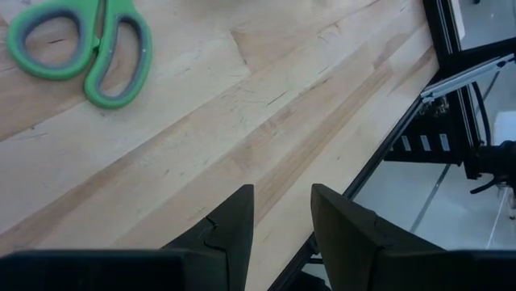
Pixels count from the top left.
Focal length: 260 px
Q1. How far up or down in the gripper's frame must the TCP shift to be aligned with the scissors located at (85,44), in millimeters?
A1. up 61mm

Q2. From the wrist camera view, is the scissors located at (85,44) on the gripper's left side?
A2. yes

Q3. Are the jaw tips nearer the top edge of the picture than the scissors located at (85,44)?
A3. no

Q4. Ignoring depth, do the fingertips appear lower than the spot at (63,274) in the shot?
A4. no

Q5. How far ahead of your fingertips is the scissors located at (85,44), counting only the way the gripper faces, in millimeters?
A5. approximately 84mm

